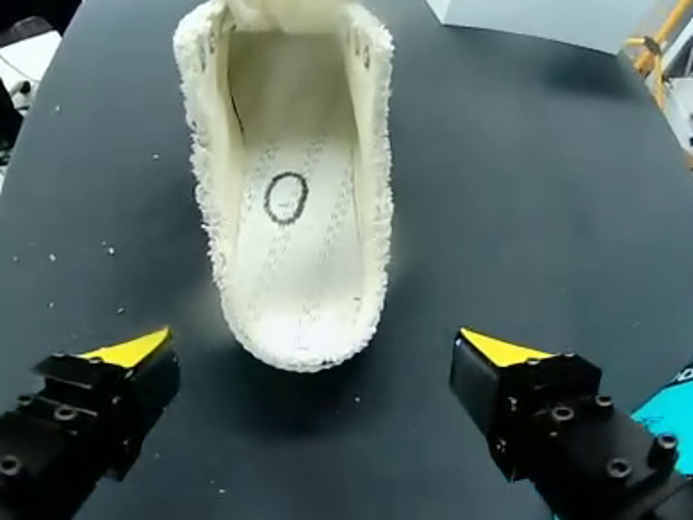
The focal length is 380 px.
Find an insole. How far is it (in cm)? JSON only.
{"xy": [298, 268], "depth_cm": 17.8}
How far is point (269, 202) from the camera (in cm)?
19.4
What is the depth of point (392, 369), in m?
0.17
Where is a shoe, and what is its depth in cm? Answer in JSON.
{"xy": [282, 59], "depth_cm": 22.3}
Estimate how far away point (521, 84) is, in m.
0.28
